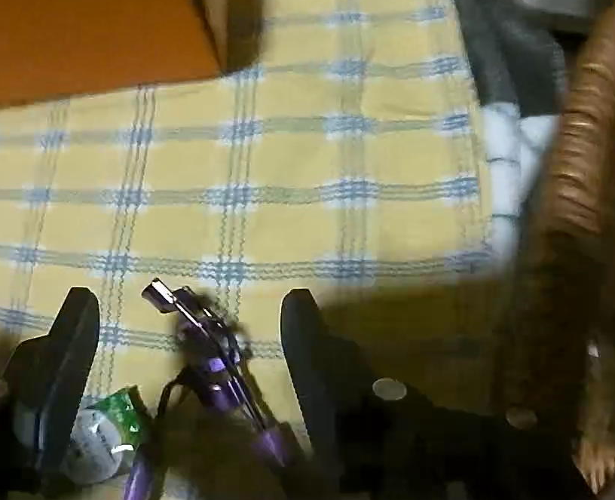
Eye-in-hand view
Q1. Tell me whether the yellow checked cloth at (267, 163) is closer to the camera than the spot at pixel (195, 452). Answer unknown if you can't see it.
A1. no

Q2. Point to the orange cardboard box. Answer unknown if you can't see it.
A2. (41, 35)

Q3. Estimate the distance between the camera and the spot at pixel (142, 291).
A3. Depth: 17.3 centimetres.

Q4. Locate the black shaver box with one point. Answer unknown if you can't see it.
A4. unknown

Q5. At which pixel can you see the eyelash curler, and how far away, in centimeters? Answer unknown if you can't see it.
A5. (218, 374), 16.3 centimetres

